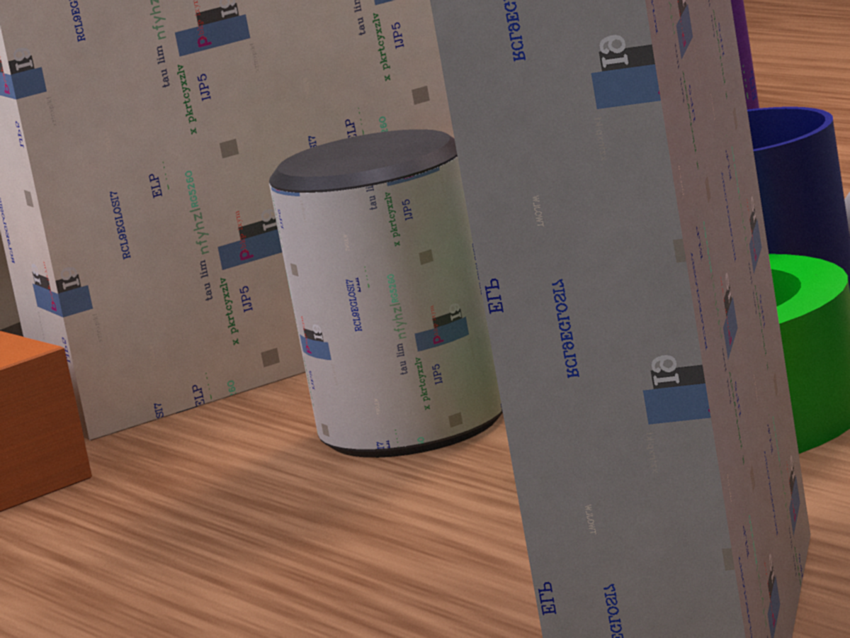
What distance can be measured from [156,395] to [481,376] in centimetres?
16.4

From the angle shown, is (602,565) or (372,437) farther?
(372,437)

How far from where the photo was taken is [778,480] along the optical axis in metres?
0.899

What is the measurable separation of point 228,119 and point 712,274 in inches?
17.65

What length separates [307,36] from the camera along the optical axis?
4.039ft

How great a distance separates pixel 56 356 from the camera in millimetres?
1149

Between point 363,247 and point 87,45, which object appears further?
point 87,45

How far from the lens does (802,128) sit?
1.187 metres

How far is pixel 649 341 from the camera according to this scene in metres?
0.769

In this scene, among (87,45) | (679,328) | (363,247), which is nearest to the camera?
(679,328)

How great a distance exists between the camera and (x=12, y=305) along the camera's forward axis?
1398 mm

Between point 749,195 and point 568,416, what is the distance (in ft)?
0.511

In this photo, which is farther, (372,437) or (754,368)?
(372,437)

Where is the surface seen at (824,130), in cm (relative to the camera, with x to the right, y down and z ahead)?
(15.3, -7.2, 114.5)

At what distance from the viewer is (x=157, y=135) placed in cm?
120.7

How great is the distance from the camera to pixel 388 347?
3.633 ft

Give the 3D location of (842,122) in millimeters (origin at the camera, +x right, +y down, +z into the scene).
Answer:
(213, -100, 1526)

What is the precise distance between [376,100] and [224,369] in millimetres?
129

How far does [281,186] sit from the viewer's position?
1.110m

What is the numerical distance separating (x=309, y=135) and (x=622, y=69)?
49.9 cm

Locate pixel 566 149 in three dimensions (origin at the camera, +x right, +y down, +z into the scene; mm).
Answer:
(36, -43, 758)

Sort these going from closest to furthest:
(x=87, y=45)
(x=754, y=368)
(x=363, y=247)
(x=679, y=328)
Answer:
(x=679, y=328) → (x=754, y=368) → (x=363, y=247) → (x=87, y=45)

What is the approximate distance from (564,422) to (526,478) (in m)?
0.019
